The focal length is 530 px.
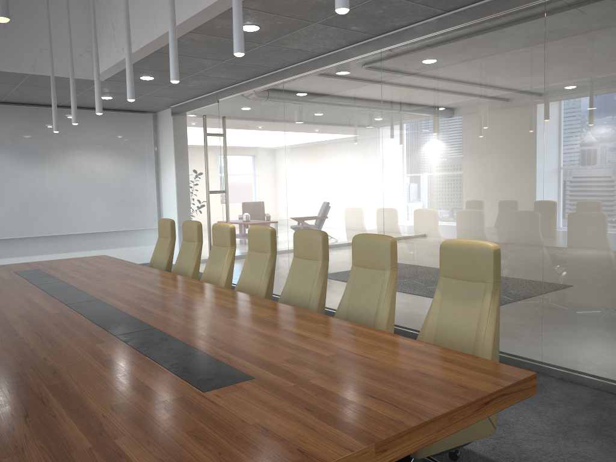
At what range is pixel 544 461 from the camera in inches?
134

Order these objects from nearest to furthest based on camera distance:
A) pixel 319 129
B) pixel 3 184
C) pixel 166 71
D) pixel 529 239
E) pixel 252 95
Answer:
pixel 529 239 < pixel 319 129 < pixel 166 71 < pixel 252 95 < pixel 3 184

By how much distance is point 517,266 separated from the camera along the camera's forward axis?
5050mm

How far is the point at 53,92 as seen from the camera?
24.0ft

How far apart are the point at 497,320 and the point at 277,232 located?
522cm

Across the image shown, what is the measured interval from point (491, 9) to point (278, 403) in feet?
14.4

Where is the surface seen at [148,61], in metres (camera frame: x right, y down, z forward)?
(-2.11, -2.25, 7.08)

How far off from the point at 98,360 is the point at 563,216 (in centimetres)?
390

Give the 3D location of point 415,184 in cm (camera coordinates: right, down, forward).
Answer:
(121, -51, 596)

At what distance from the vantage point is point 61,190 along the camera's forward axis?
1050cm

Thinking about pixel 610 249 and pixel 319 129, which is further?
pixel 319 129

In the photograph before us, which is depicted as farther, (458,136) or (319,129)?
(319,129)

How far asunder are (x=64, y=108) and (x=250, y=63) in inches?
206

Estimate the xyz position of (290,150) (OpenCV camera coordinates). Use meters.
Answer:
(-0.25, -1.17, 7.80)

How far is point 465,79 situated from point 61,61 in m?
5.69

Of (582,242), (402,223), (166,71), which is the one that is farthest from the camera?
(166,71)

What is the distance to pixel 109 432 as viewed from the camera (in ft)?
6.44

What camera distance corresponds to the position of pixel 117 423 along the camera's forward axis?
2.05 meters

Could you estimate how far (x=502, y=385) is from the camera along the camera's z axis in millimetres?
2320

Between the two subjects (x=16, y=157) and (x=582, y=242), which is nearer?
(x=582, y=242)

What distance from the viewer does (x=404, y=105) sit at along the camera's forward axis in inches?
237

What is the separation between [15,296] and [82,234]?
6674mm

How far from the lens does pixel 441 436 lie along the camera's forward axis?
2.05 meters
